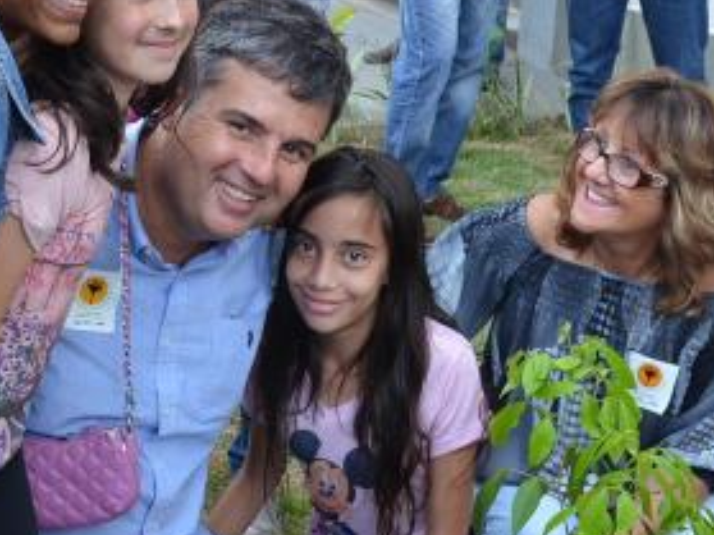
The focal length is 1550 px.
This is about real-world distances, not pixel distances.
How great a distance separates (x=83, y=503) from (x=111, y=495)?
44 mm

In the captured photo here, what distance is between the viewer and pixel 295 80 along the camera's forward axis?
2311mm

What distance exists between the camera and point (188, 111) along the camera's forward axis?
7.57ft

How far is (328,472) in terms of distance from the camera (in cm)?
269

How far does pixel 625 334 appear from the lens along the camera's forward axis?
2.82m

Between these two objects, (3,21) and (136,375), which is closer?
(3,21)

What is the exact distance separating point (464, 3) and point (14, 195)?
12.2 ft

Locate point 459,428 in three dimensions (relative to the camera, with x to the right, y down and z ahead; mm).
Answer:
(168, 269, 2615)

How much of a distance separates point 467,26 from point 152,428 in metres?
3.21

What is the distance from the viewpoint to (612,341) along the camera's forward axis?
2.83m

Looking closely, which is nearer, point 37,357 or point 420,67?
point 37,357

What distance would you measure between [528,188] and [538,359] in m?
3.99

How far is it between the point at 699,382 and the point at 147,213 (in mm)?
1072

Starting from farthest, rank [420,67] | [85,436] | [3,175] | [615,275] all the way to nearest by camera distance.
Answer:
[420,67]
[615,275]
[85,436]
[3,175]

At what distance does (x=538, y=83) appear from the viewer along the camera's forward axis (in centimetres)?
694

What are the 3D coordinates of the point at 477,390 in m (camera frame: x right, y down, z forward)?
(0.20, 0.21, 2.64)

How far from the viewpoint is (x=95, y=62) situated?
1977 millimetres

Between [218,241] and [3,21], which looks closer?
[3,21]

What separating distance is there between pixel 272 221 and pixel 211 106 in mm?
314

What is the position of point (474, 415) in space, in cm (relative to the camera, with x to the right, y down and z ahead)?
(19, 25, 263)

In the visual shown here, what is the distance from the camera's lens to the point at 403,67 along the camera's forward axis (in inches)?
207

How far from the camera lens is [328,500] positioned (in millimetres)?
2729

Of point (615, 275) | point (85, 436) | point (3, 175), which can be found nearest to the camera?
point (3, 175)
